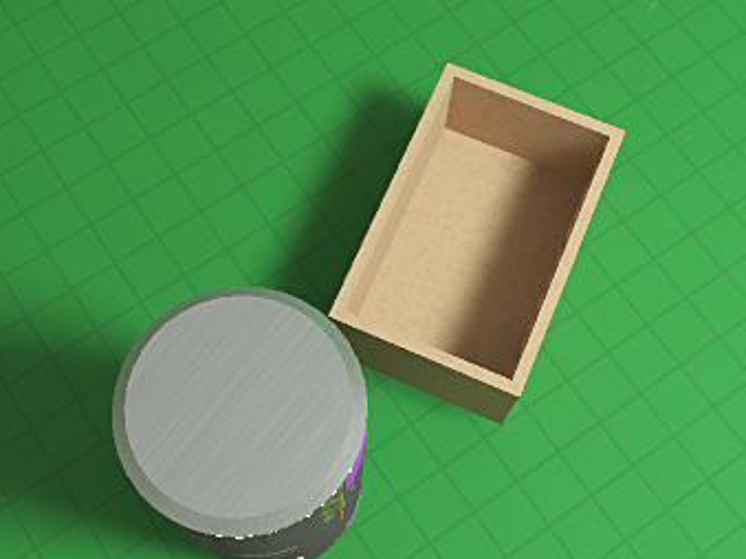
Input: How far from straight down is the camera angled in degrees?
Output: 20
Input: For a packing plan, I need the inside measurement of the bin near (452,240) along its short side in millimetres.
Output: 61
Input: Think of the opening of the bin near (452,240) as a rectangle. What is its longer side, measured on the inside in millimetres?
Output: 99
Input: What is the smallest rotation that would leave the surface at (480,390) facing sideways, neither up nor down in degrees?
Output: 1
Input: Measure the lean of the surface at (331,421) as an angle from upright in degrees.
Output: 90
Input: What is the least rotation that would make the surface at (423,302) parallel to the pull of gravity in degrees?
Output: 90
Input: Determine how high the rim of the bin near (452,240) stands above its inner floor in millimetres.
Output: 40
